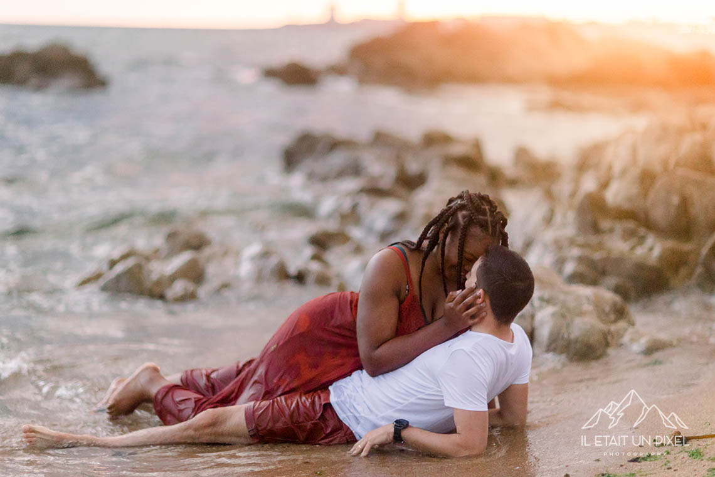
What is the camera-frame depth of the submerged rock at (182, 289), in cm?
712.5
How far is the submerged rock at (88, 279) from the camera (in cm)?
765.6
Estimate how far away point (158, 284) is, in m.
7.127
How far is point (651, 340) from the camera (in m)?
4.586
